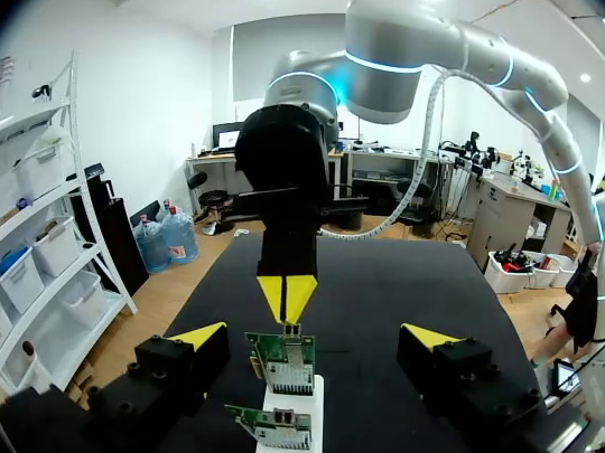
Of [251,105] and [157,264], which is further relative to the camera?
[251,105]

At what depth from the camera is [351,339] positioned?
352 millimetres

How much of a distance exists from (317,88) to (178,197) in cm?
264.4

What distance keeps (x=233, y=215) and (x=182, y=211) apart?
1.923 m

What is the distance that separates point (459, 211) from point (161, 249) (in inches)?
126.10

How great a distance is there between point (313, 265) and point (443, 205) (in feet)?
9.006

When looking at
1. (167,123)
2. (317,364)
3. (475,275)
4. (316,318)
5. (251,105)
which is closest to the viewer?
(317,364)

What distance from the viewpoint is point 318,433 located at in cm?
20.8

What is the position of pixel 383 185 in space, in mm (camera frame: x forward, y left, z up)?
(2628, -948, 496)

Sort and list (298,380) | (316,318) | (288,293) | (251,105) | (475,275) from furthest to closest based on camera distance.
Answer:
1. (251,105)
2. (475,275)
3. (316,318)
4. (298,380)
5. (288,293)

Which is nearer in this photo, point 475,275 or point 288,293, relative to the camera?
point 288,293

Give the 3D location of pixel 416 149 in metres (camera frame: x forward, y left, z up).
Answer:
(2.485, -1.345, 0.946)

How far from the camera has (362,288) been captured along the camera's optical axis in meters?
0.465

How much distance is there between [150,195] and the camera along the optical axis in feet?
6.553

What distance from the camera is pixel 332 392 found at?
26.7cm

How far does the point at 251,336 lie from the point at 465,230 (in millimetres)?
2809

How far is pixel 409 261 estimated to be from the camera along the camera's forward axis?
0.538 meters

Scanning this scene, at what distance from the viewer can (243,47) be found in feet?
8.010

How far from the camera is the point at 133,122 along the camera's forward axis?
161.4 cm

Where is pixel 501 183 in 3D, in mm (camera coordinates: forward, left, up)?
(1432, -1655, 393)

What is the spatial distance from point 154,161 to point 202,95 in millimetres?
1197

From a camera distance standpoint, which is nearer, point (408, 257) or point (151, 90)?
point (408, 257)

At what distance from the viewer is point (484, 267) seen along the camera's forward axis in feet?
4.969
